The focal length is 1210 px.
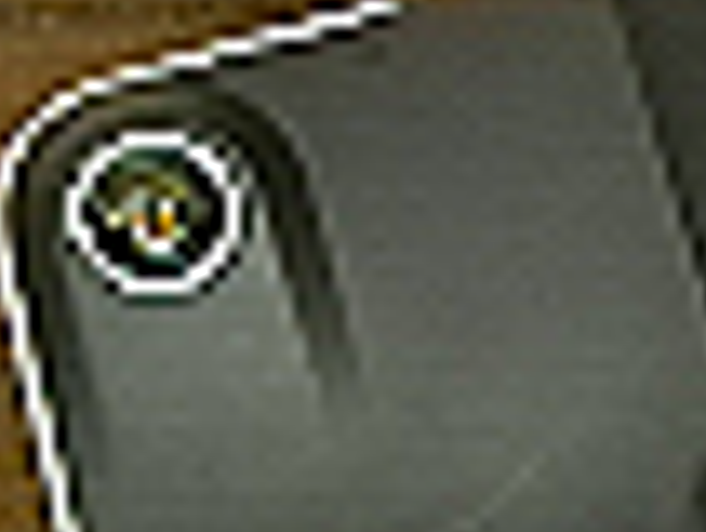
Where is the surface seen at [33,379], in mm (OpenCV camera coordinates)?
(-101, 38, 432)

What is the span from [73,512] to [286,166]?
13.6 cm

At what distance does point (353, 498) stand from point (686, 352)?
0.408 feet

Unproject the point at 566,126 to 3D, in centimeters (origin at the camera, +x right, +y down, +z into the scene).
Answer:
(7.7, -5.1, 44.0)

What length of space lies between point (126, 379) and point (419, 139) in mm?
129

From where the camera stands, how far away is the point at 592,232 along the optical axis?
0.428m

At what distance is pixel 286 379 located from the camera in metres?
0.428

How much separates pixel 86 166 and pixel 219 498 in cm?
11.9

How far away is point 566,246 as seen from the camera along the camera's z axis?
0.428m

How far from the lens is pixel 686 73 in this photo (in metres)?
0.483

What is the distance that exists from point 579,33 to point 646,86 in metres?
0.051

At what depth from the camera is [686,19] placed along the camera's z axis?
49.1 centimetres

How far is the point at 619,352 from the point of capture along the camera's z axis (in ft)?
1.357

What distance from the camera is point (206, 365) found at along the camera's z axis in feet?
1.416

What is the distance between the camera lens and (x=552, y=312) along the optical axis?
42.2 centimetres

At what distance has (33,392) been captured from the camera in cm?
43.2

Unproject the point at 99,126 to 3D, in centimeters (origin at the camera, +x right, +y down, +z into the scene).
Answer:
(-8.1, -4.6, 44.6)

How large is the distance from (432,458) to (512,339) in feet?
0.163
